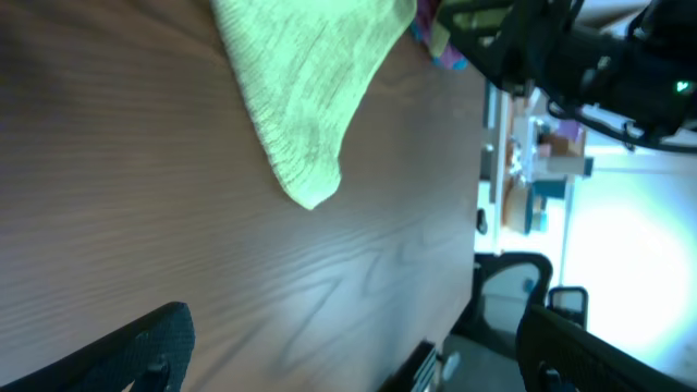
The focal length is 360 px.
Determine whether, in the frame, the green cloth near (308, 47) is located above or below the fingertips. Above
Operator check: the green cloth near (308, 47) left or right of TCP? Left
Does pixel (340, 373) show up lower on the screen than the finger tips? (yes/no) Yes
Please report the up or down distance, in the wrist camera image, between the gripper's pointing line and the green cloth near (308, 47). Up 5.6cm
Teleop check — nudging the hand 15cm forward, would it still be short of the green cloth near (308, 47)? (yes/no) Yes
